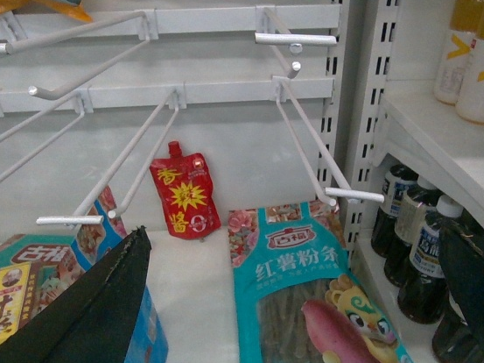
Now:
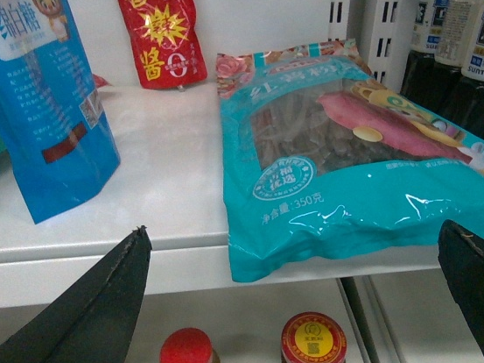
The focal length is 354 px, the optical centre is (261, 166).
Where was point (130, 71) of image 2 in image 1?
[162, 221]
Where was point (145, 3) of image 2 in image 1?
[174, 180]
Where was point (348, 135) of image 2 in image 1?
[320, 357]
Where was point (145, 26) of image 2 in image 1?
[174, 197]
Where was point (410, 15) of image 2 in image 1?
[378, 180]
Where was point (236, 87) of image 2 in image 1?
[244, 251]
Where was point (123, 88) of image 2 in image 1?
[157, 233]
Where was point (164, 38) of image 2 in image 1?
[189, 205]
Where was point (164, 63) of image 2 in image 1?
[188, 223]
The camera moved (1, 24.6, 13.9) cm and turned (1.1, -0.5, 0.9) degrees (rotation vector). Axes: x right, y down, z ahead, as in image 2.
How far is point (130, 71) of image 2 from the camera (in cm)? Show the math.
Same point in image 1: (162, 221)
Lens distortion: small
With the camera's turn undone = (162, 221) rotated by (-1.1, 0.5, -0.9) degrees = (166, 229)
Disparity in y = 229 − 71 = 158 px
Pixels from centre = 229 − 166 = 63 px
Depth = (focal length × move down − pixels from centre × move ahead) / disparity = (354 × 24.6 − 63 × 13.9) / 158 = (8708.4 − 875.7) / 158 = 7832.7 / 158 = 49.6 cm
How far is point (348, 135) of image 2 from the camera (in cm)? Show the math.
Same point in image 1: (320, 357)
Lens distortion: small
With the camera's turn undone = (320, 357) rotated by (-1.1, 0.5, -0.9) degrees = (327, 365)
Disparity in y = 365 − 135 = 230 px
Pixels from centre = 365 − 166 = 199 px
Depth = (focal length × move down − pixels from centre × move ahead) / disparity = (354 × 24.6 − 199 × 13.9) / 230 = (8708.4 − 2766.1) / 230 = 5942.3 / 230 = 25.8 cm
